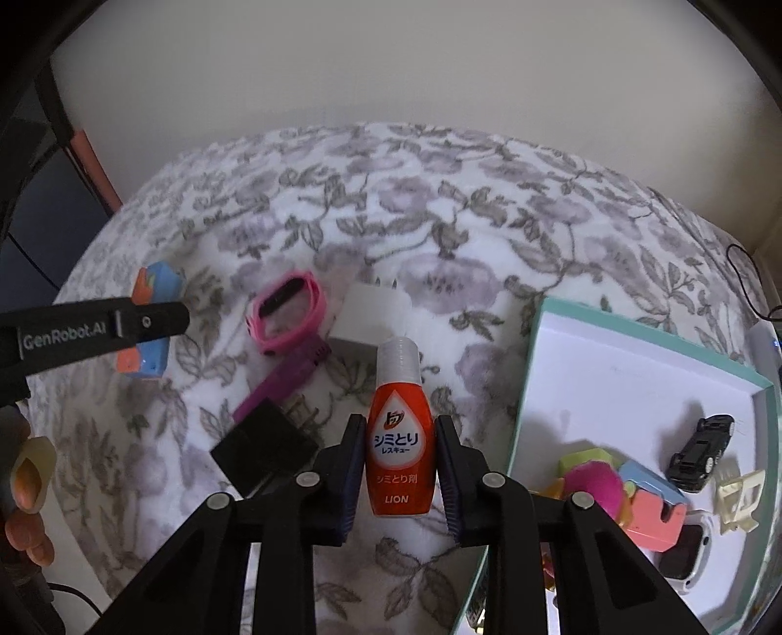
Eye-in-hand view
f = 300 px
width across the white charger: 4 cm
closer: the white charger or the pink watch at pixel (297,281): the white charger
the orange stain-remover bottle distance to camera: 11 cm
